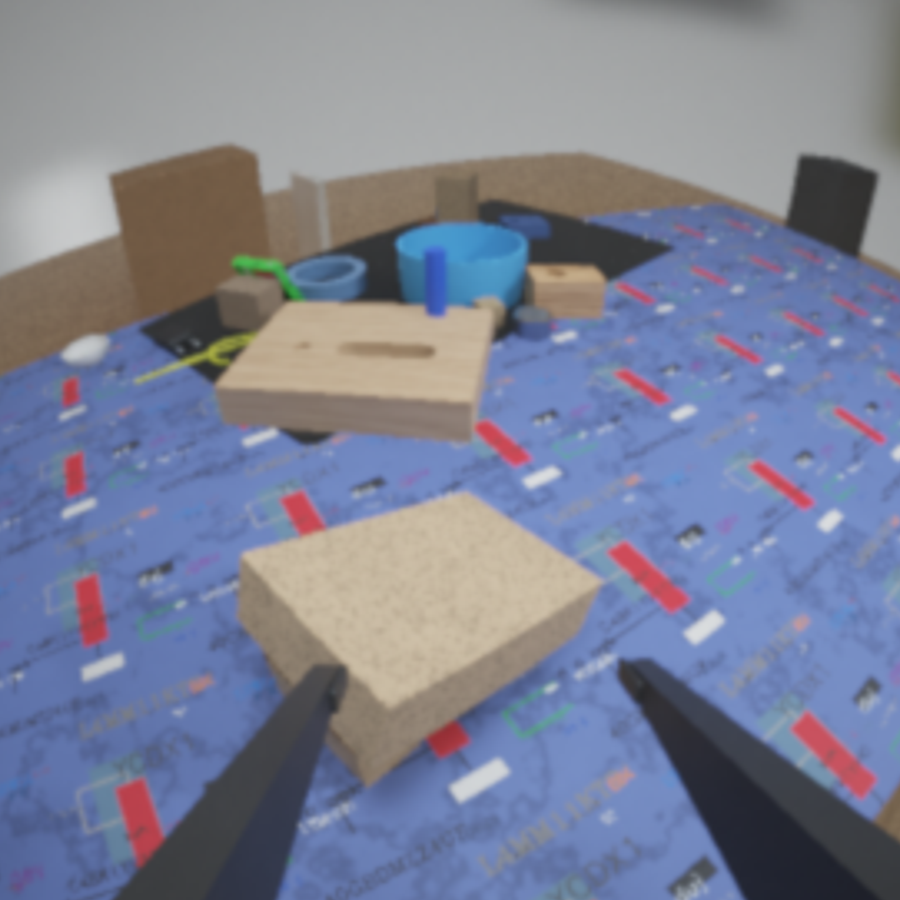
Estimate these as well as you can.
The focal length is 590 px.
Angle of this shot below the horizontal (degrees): 38
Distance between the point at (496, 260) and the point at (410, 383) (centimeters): 22
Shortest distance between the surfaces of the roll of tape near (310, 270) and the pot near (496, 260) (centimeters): 5
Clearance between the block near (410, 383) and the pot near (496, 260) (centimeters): 6
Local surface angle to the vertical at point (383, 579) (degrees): 69
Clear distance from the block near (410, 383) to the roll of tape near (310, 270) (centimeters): 8
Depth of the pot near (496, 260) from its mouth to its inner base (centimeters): 6
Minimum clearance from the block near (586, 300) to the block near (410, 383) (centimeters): 8
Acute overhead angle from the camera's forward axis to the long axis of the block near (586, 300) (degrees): 85
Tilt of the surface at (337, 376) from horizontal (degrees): 2
